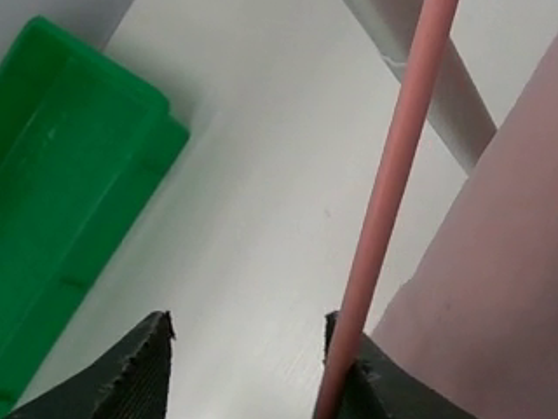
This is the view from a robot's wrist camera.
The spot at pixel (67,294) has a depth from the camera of 60 centimeters.
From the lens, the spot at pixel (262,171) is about 57 centimeters away.
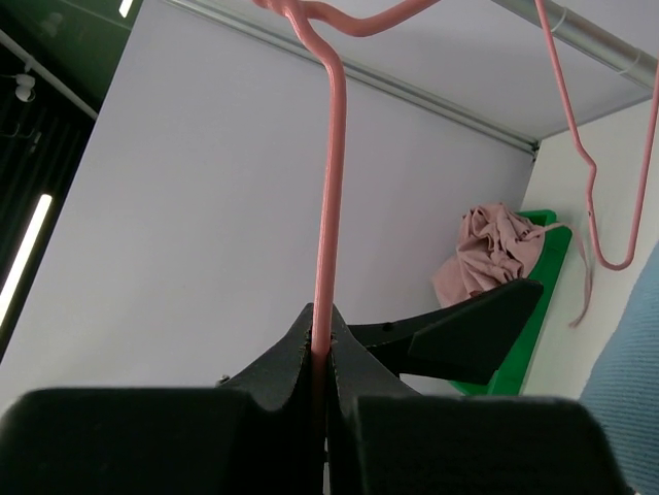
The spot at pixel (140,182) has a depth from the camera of 84 centimeters.
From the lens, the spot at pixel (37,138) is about 243 centimeters away.
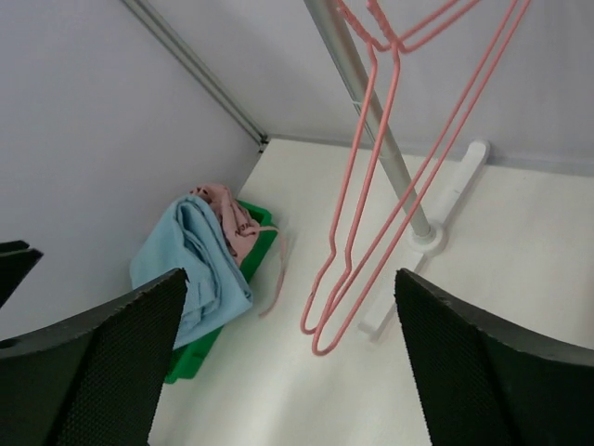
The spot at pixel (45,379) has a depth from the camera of 7 centimeters.
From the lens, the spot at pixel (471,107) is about 52 centimeters away.
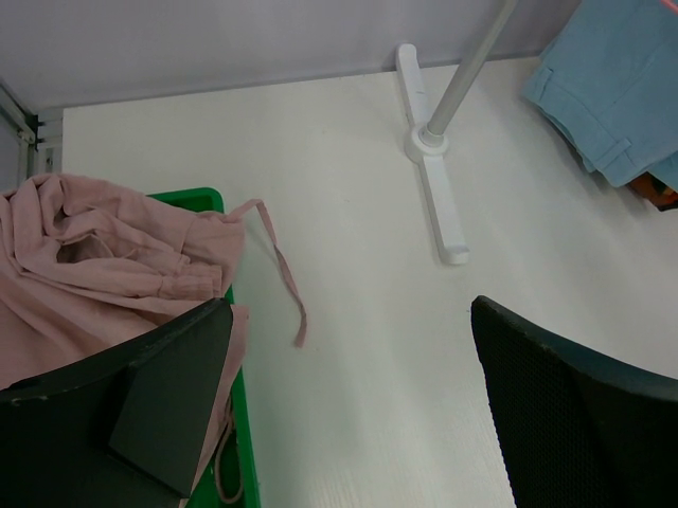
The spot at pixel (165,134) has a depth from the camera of 56 centimeters.
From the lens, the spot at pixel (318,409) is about 43 centimeters away.
